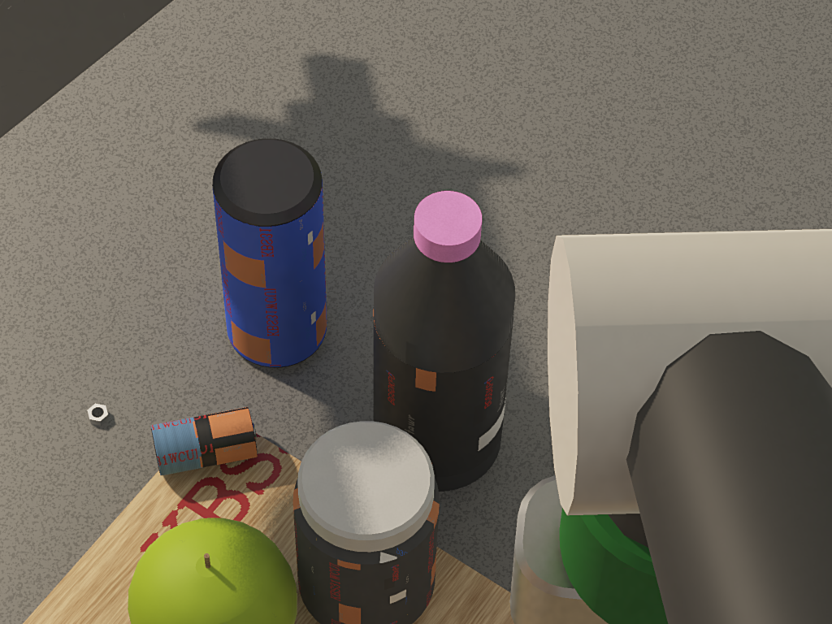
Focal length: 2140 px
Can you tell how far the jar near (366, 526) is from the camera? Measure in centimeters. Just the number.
95.6
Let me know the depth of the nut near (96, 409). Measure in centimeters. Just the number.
110.9
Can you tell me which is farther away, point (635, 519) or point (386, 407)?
point (386, 407)
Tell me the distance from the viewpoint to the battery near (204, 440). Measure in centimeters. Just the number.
107.2
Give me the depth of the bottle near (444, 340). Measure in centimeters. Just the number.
97.6
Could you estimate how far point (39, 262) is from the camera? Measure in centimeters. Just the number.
116.3
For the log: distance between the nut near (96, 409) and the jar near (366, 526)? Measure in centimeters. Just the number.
21.4
